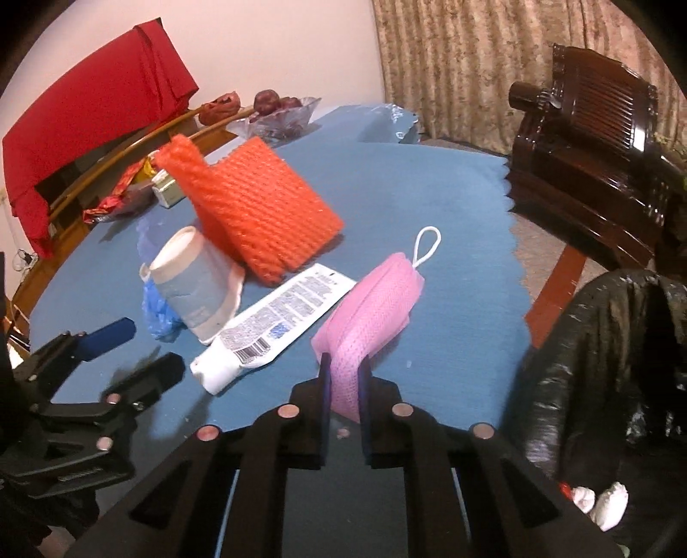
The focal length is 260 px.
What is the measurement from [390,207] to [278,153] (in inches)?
14.26

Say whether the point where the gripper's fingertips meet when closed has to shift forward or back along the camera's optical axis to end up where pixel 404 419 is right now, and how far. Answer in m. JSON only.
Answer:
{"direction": "back", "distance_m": 0.057}

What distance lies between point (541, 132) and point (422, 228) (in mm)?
1102

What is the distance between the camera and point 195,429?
0.144 meters

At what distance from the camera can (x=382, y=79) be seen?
184.4 centimetres

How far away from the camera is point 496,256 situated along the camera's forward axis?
0.202 m

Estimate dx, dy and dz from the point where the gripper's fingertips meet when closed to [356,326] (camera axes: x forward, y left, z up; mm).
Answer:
(-11, -5, 22)

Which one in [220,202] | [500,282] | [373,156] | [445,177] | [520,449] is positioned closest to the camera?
[520,449]

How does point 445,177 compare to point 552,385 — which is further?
point 445,177

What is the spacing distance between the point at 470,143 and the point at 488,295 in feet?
7.025

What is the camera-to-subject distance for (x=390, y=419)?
0.075 meters

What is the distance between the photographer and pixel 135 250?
0.361 meters

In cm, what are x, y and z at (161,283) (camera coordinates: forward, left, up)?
(15.7, 13.1, 0.7)

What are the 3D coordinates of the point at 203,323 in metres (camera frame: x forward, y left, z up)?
(0.181, 0.107, -0.023)

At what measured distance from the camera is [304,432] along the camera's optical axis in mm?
72

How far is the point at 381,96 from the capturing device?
195.8 cm

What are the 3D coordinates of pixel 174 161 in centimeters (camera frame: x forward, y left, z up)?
(12.6, 10.6, 8.2)

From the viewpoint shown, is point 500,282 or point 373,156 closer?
point 500,282

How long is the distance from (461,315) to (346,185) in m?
0.230

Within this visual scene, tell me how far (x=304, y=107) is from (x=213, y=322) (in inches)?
22.09

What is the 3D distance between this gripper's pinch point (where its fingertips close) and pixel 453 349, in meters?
0.074

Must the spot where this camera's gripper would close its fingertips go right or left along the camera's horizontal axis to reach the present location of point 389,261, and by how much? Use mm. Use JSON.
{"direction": "right", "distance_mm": 25}

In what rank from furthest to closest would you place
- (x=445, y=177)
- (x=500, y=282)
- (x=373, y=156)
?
(x=373, y=156), (x=445, y=177), (x=500, y=282)

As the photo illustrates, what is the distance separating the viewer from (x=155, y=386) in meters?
0.099

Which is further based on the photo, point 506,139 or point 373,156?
point 506,139

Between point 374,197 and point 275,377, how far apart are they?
225mm

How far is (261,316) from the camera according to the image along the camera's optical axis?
0.188 m
